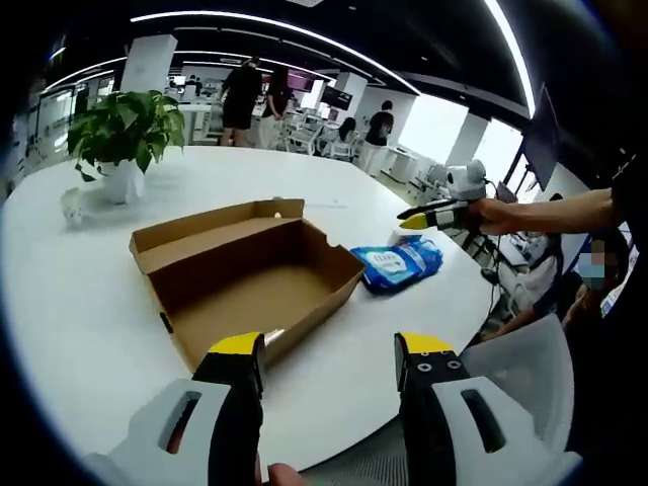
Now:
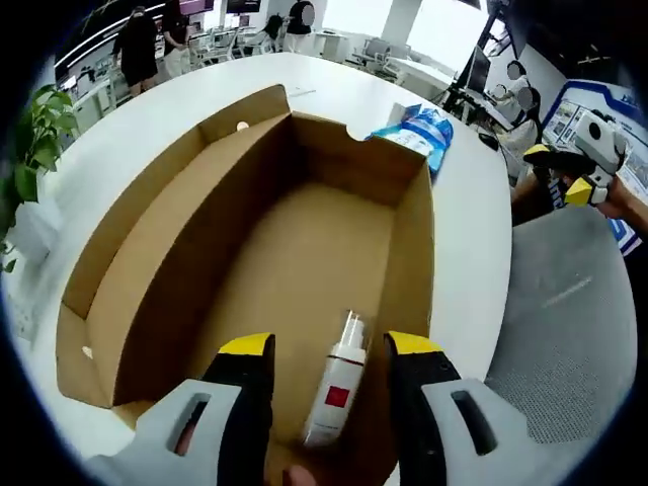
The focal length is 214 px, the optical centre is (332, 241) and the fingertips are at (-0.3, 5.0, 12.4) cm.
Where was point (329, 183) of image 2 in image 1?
[312, 269]
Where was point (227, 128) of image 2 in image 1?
[269, 212]
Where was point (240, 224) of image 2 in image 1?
[252, 264]
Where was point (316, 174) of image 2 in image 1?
[310, 261]
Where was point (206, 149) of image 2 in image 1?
[252, 218]
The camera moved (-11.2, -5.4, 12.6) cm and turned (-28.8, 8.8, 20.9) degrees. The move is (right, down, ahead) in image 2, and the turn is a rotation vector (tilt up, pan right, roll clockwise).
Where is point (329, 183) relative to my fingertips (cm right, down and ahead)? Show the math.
Match in image 1: (312, 269)
Lens distortion: small
Corrected for the turn = (312, 269) rotated by (28.8, -8.8, -20.9) degrees = (268, 172)
Parallax in x = 268 - 329 = -61 px
Pixels from centre = 268 - 332 = -64 px
Depth = (focal length * move right - pixels from centre * move ahead) / parallax = (214 * (-11.2) - (-64) * 12.6) / (-61) = (-2396.8 - (-806.4)) / (-61) = -1590.4 / (-61) = 26.1 cm
Right of the camera = (x - centre x) * depth / focal length = (329 - 332) * 26.1 / 214 = -0.4 cm
Down from the camera = (y - centre y) * depth / focal length = (183 - 241) * 26.1 / 214 = -7.1 cm
From the fingertips = (right, down, depth) - fingertips = (-0.4, -7.1, 26.1) - (-0.3, 5.0, 12.4) = (-0.1, -12.1, 13.7) cm
Is that point where the fingertips would close? no
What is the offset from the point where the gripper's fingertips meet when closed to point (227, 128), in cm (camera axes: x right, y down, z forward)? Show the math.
Match in image 1: (269, 212)
Lens distortion: too large to triangulate
Depth: about 22.7 cm
Right of the camera: about -13.7 cm
Down from the camera: about -14.9 cm
From the fingertips = (right, down, depth) - fingertips = (-13.7, -14.9, 22.7) - (-0.3, 5.0, 12.4) = (-13.4, -19.9, 10.3) cm
Is that point where the fingertips would close? no
